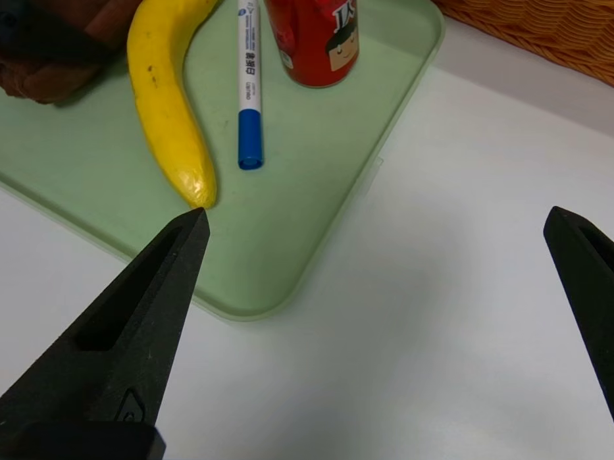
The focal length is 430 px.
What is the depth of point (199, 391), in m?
0.246
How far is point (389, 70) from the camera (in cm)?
30.8
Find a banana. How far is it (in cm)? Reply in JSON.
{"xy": [164, 126], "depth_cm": 26.3}
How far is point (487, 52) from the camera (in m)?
0.311
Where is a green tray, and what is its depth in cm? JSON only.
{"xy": [64, 153], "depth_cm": 30.0}
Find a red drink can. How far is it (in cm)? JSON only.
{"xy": [312, 24], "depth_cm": 24.8}
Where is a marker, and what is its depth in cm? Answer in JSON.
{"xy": [251, 160], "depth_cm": 27.9}
